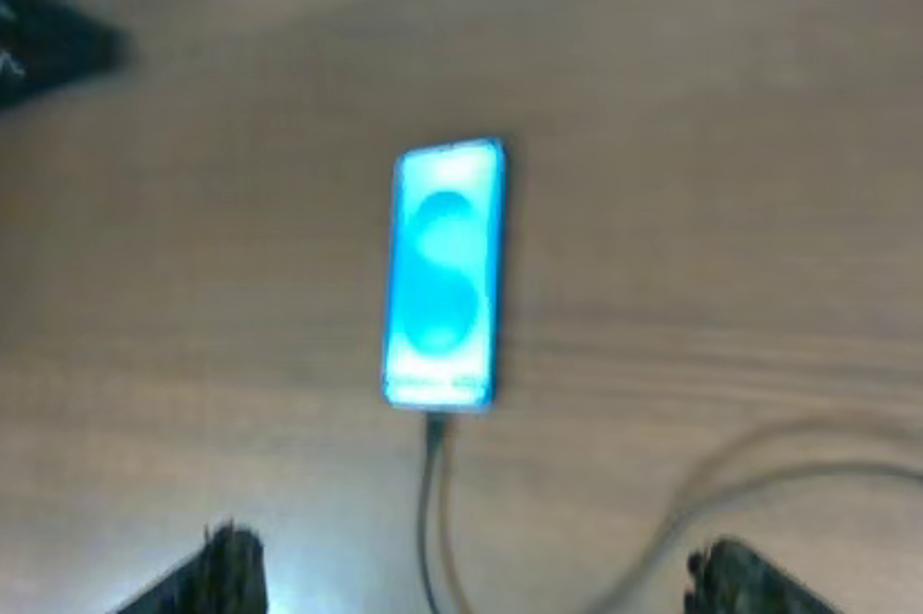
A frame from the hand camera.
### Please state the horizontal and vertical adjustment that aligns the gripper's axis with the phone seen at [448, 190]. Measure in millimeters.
Go 28mm left and 50mm down.

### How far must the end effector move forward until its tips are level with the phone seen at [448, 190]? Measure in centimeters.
Roughly 35.9cm.

